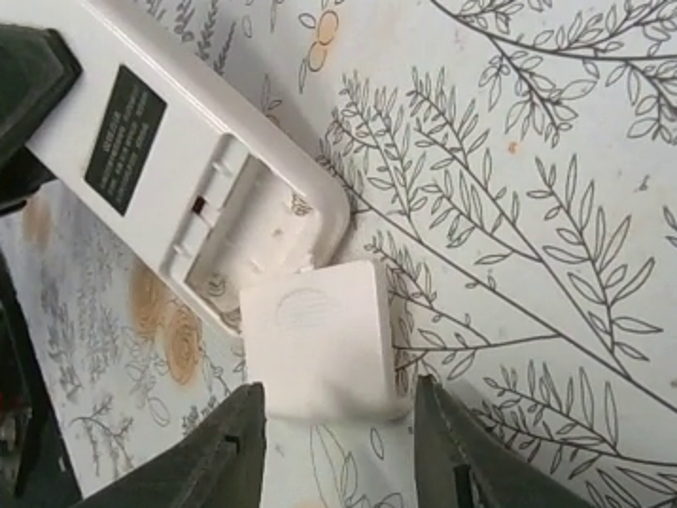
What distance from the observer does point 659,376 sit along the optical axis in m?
0.111

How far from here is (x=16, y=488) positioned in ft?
1.400

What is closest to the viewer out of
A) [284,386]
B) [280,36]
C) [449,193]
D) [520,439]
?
[520,439]

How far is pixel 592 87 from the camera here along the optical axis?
0.421 ft

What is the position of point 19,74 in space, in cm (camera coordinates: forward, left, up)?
(19.8, 8.3, 4.7)

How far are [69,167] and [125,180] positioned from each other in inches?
0.88

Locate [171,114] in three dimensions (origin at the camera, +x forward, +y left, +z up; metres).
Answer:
(0.182, 0.040, 0.033)

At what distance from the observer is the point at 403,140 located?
168 millimetres

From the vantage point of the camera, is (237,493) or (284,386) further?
(284,386)

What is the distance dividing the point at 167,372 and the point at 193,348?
0.080 feet

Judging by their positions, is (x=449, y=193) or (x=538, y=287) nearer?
(x=538, y=287)

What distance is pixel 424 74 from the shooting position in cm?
16.5

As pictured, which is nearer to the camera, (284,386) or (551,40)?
(551,40)

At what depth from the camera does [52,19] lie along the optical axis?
194mm

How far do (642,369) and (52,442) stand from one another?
34.5 centimetres

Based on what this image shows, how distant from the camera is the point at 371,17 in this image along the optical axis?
0.603 ft

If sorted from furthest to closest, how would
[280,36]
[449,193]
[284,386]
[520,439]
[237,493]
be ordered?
[280,36], [284,386], [449,193], [520,439], [237,493]

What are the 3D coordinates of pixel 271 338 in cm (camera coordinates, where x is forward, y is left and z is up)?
(18.3, 1.7, -2.1)

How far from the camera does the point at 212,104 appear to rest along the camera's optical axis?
0.581ft

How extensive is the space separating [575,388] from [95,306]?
0.264m

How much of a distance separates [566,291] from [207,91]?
0.323 ft

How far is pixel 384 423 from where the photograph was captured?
163 millimetres

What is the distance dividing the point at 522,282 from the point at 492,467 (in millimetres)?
47
